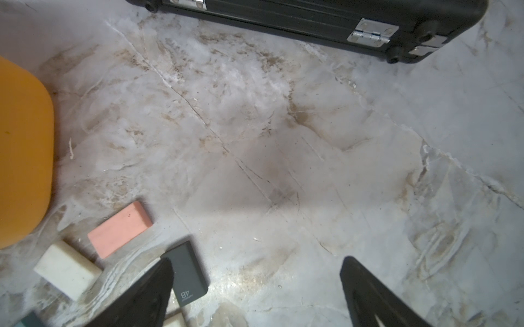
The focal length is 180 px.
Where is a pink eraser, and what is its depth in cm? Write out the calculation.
Pixel: (122, 227)
Edges: (111, 217), (128, 241)
Apparent size = √((128 − 111)² + (241 − 217)²) = 29 px
Physical size ≈ 2.4 cm
Distance from the camera = focal length × physical size ÷ apparent size = 180 × 2.4 ÷ 29 = 14.9 cm
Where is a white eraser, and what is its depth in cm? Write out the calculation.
Pixel: (66, 269)
Edges: (44, 252), (90, 287)
Apparent size = √((90 − 44)² + (287 − 252)²) = 58 px
Physical size ≈ 4.6 cm
Distance from the camera = focal length × physical size ÷ apparent size = 180 × 4.6 ÷ 58 = 14.3 cm
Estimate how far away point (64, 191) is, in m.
0.165
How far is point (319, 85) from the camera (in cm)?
18.6
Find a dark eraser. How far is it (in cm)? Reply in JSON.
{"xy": [190, 284], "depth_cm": 15.7}
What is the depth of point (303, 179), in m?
0.179
